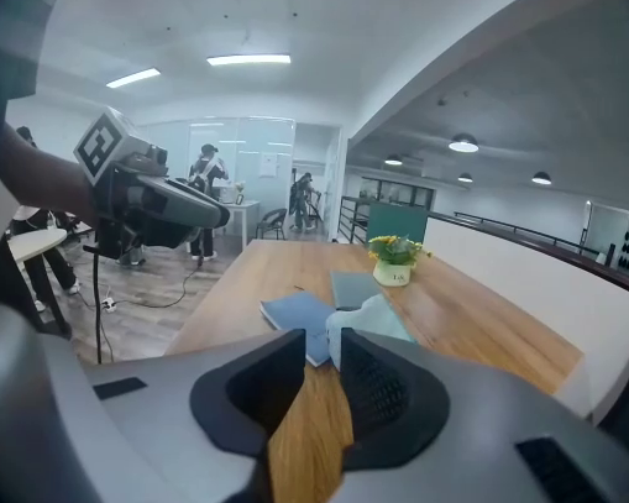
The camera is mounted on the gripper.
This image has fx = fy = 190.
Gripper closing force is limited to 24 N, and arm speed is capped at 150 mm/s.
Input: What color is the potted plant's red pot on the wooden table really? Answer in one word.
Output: White
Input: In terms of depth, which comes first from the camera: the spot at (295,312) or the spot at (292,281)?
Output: the spot at (295,312)
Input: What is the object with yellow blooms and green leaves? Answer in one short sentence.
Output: It is a potted plant with flowers.
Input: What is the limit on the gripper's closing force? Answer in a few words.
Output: 24 N
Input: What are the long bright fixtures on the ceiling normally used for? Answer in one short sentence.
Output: They are used to light up the room.
